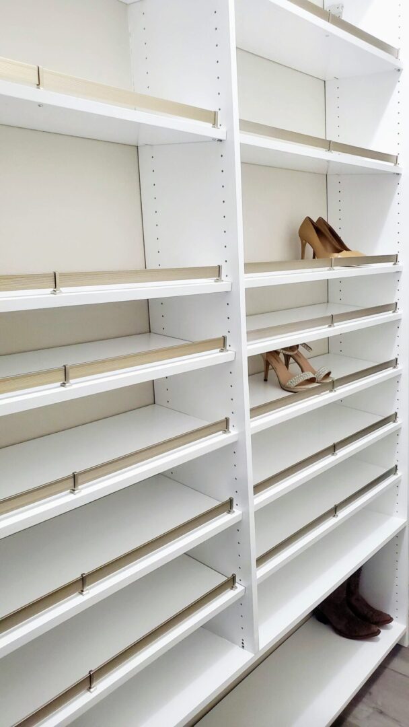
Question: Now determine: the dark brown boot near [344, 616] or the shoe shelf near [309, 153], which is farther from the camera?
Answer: dark brown boot

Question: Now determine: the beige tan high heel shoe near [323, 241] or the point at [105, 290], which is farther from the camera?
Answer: beige tan high heel shoe near [323, 241]

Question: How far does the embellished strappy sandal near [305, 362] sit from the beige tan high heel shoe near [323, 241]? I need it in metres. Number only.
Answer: 0.43

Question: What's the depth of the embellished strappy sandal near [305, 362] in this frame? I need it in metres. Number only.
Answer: 2.73

